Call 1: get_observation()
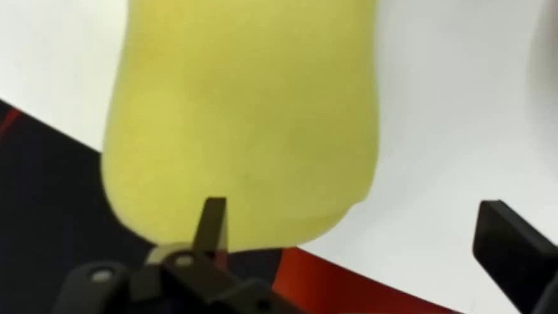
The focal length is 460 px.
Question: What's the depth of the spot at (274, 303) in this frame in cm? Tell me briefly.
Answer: Estimated at 9.1 cm.

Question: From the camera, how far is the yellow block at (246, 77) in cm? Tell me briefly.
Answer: Approximately 18.2 cm.

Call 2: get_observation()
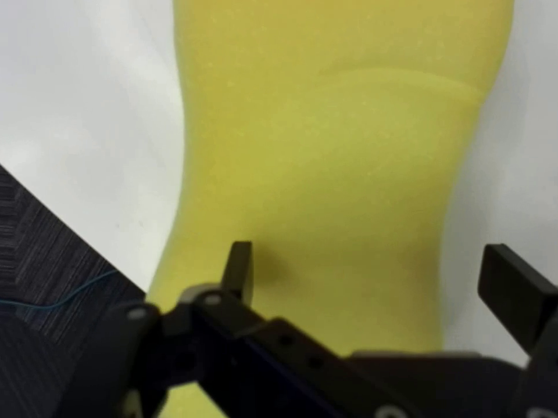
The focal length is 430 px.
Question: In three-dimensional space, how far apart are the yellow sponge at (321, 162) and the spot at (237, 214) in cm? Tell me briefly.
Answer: 3.9 cm or so.

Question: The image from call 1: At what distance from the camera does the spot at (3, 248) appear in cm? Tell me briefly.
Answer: Approximately 56.2 cm.

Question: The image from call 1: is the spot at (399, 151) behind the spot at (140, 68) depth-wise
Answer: yep

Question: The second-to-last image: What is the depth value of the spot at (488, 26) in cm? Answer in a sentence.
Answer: I'd estimate 29.1 cm.

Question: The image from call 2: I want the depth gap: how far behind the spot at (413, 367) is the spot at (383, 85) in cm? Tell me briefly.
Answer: Approximately 6.5 cm.

